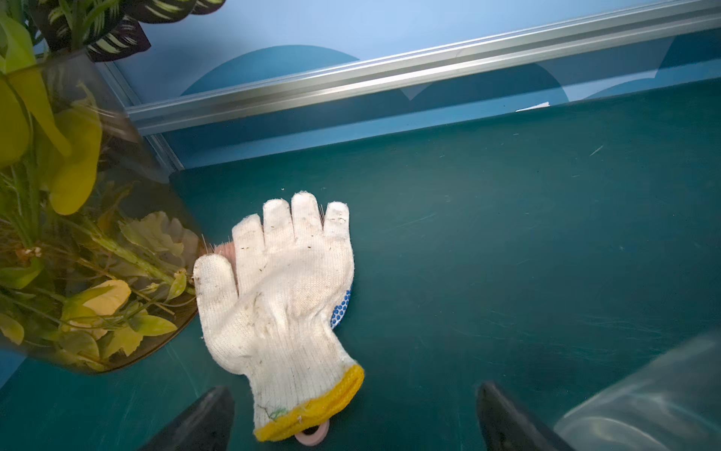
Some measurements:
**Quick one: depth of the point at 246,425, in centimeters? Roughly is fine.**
16 cm.

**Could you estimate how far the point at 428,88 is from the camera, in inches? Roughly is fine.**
14 in.

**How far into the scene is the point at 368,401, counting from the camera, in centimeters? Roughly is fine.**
15 cm.

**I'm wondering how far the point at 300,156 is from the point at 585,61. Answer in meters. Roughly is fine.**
0.40 m.

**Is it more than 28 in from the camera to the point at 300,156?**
No.

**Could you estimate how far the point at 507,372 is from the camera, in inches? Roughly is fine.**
6 in.

